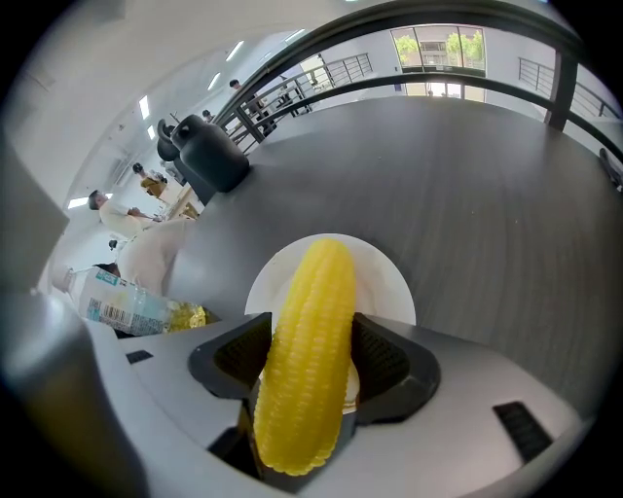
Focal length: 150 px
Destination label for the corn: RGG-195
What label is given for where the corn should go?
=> RGG-195
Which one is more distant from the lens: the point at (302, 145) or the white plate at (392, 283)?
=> The farther one is the point at (302, 145).
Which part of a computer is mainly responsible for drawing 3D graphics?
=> The graphics card (GPU)
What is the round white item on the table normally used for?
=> Holding food
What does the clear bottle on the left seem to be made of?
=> Plastic
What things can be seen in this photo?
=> A corn cob held in a gripper, a white plate, a dark bottle, a clear bottle with a label, a dark table, railings, windows and some people.
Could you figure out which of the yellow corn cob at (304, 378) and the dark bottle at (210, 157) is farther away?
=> It's the dark bottle.
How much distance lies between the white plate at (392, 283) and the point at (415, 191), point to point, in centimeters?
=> They're about 10.2 centimetres apart.
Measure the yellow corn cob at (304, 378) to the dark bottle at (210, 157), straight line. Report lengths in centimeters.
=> Around 43.5 centimetres.
